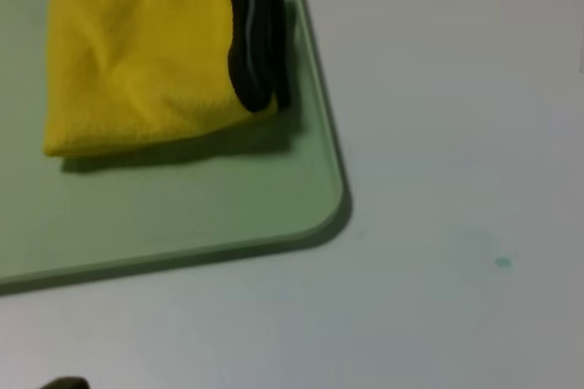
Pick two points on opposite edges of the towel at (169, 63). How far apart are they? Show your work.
Physical size ≈ 13.6 cm
Edges: (47, 63), (285, 63)
Apparent size = 285 - 47 = 238 px
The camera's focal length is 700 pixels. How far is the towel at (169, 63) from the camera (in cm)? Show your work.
Depth = focal length * physical size / apparent size = 700 * 13.6 / 238 = 40.0 cm
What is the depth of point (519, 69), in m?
0.452
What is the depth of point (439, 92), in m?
0.444
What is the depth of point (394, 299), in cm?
37.1
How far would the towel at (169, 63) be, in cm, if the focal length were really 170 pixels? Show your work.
Depth = focal length * physical size / apparent size = 170 * 13.6 / 238 = 9.7 cm
